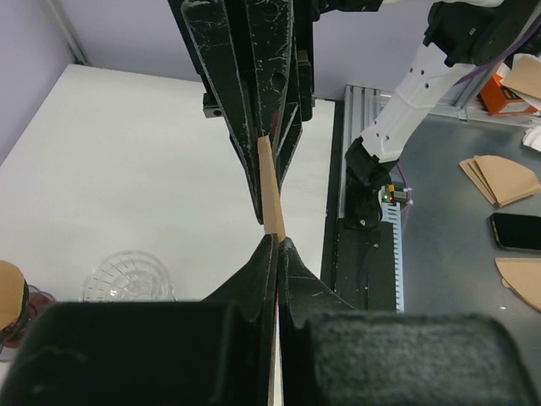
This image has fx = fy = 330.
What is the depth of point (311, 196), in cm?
71.0
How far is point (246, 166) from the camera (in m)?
0.19
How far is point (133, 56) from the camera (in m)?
0.88
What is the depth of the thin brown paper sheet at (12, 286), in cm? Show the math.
Actual size ~ 6.4 cm
Edge pixels: (12, 264), (12, 321)
Apparent size = 321 - 264 = 57 px
Depth = focal length * actual size / apparent size = 330 * 6.4 / 57 = 37.1 cm
